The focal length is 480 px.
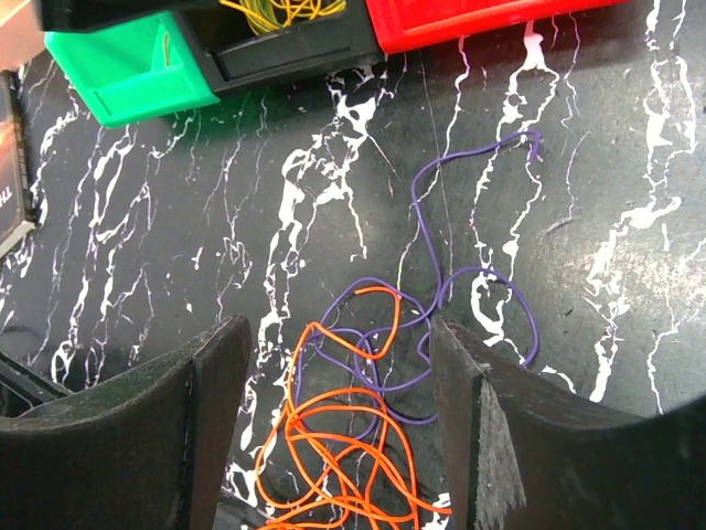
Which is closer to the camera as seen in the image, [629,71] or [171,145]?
[629,71]

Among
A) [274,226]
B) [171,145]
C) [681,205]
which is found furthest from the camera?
[171,145]

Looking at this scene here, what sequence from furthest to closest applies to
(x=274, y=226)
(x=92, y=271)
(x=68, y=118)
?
1. (x=68, y=118)
2. (x=92, y=271)
3. (x=274, y=226)

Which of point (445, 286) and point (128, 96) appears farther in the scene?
point (128, 96)

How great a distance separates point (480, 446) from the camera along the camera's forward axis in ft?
0.297

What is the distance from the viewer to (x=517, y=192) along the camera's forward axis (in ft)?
0.759

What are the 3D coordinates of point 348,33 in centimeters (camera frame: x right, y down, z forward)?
(-0.3, -12.1, 25.2)

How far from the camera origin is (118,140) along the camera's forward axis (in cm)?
41.3

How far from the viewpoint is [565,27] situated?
234mm

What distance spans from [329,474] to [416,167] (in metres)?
0.173

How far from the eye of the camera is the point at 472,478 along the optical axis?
96mm

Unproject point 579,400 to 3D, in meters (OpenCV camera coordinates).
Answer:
(0.039, 0.023, 0.080)

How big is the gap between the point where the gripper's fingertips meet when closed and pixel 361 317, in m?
0.115

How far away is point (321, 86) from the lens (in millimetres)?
307

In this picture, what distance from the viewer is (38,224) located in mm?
460

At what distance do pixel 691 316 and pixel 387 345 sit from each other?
0.417ft

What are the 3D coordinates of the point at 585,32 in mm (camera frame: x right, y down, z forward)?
(112, -112, 228)

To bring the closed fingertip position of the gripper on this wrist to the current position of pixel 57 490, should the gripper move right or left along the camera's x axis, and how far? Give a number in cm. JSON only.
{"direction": "left", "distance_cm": 3.0}

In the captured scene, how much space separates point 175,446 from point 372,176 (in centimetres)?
20.8

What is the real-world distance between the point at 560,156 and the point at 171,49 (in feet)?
1.028

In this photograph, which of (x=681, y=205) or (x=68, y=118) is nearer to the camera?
(x=681, y=205)

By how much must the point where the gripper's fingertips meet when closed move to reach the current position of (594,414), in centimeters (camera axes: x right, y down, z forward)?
(4.1, 0.3, -8.0)

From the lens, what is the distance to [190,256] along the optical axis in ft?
1.122

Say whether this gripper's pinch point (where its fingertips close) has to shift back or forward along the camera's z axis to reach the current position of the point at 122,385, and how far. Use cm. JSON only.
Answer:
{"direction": "back", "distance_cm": 5.9}

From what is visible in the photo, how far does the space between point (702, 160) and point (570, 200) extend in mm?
52

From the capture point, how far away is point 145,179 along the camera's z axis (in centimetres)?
38.5

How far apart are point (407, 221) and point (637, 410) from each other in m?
0.138
